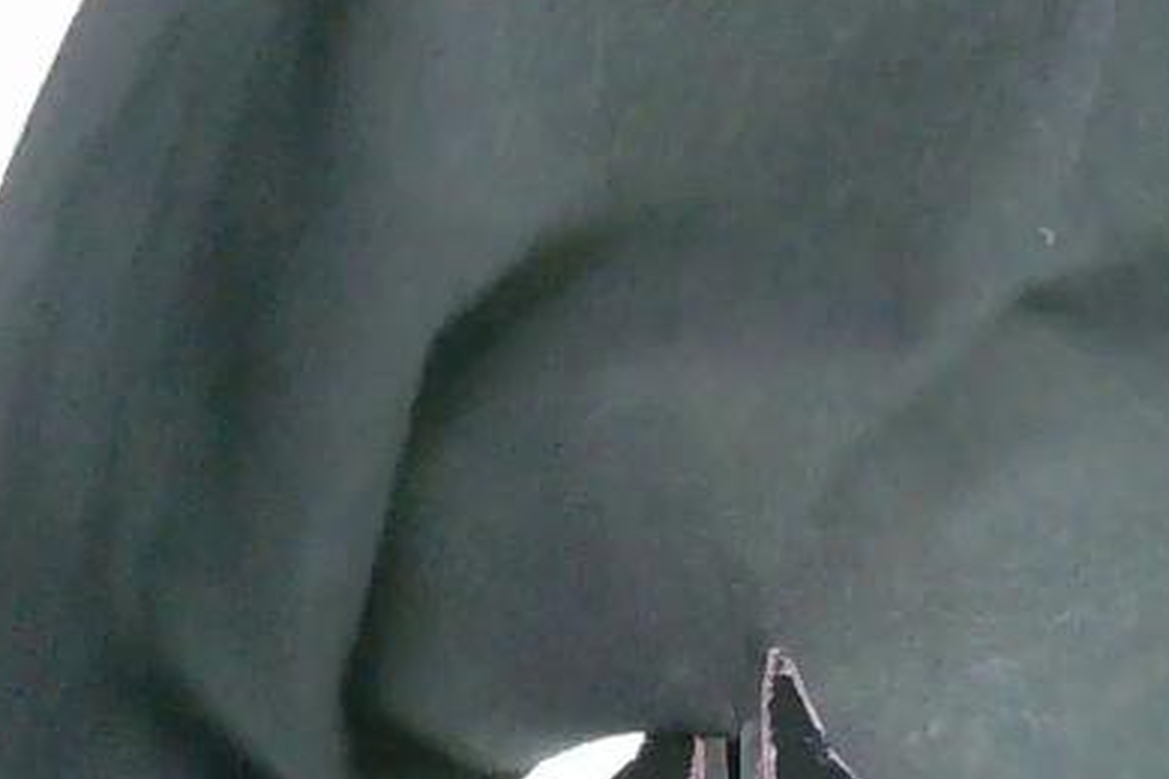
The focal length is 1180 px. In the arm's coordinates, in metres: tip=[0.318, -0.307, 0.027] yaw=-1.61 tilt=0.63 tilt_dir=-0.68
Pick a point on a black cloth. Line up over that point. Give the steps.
Black cloth: at (1074, 283)
Spot straight below the gripper: (724, 679)
Error right in the image ≈ 0.053 m
Error up in the image ≈ 0.047 m
Image right, in the arm's axes = (cos(yaw), sin(yaw)) = (cos(-1.61), sin(-1.61)) = (-0.039, -0.999)
Image up, in the arm's axes = (-sin(yaw), cos(yaw)) = (0.999, -0.039)
Move = error right * image right + error up * image up = 0.053 * (-0.039, -0.999) + 0.047 * (0.999, -0.039) = (0.045, -0.055) m
Goal = tip + move = (0.318, -0.307) + (0.045, -0.055) = (0.363, -0.362) m
Length of the move = sqrt(0.045^2 + (-0.055)^2) = 0.071 m
Lined up before moving (within 0.02 m)? 0.071 >= 0.02, so no
